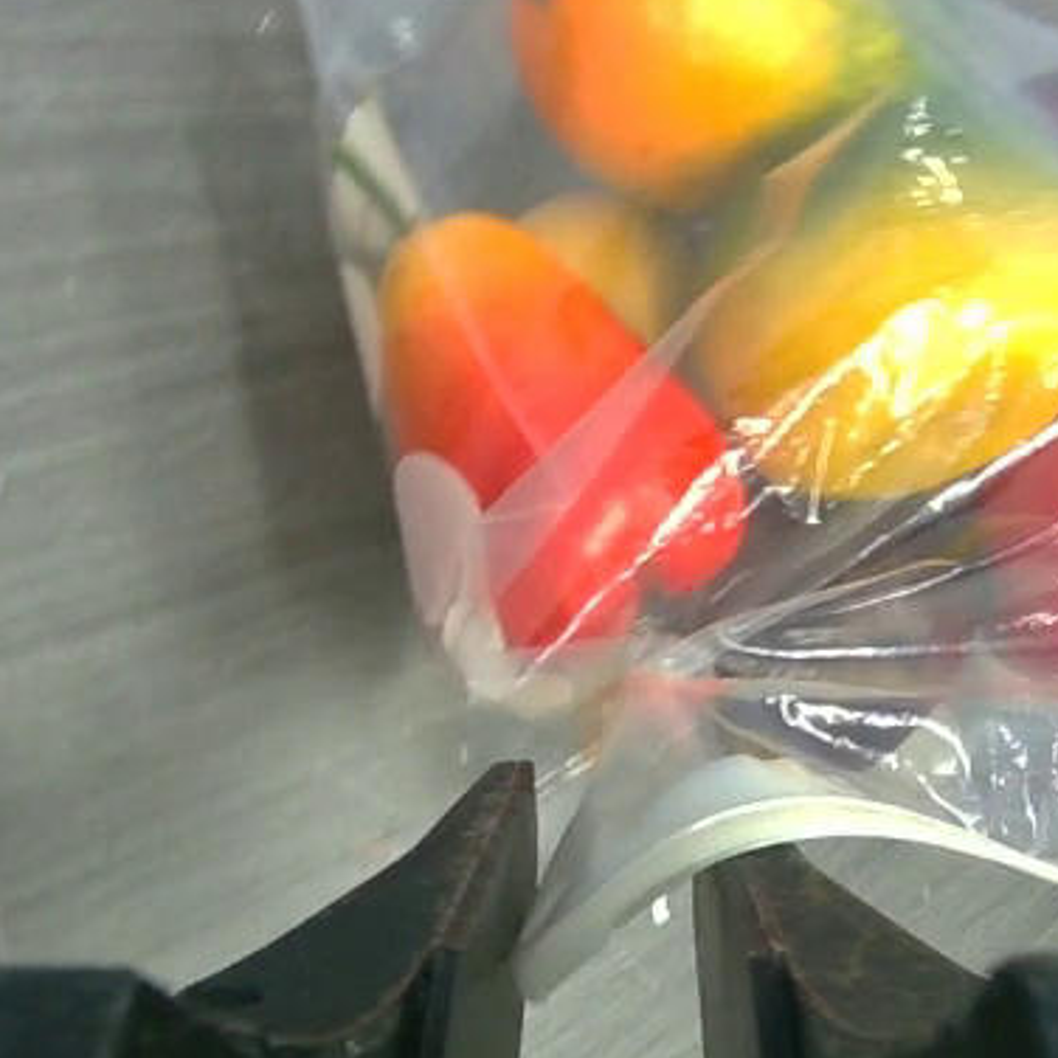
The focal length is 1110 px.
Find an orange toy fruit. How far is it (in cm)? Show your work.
Pixel: (659, 83)
Opposite edges: (530, 94), (873, 94)
Apparent size = 873 - 530 = 343 px
Real size ~ 6.1 cm
Distance from the camera = focal length * real size / apparent size = 1110 * 6.1 / 343 = 19.7 cm
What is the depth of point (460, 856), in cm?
10.7
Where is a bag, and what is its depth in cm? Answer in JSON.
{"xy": [834, 361], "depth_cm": 18.0}
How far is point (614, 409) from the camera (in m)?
0.181
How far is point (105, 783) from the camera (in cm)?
21.4
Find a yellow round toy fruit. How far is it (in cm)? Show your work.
Pixel: (896, 333)
Opposite edges: (814, 174), (1003, 454)
Apparent size = sqrt((1003 - 814)**2 + (454 - 174)**2) = 338 px
Real size ~ 5.9 cm
Distance from the camera = focal length * real size / apparent size = 1110 * 5.9 / 338 = 19.4 cm
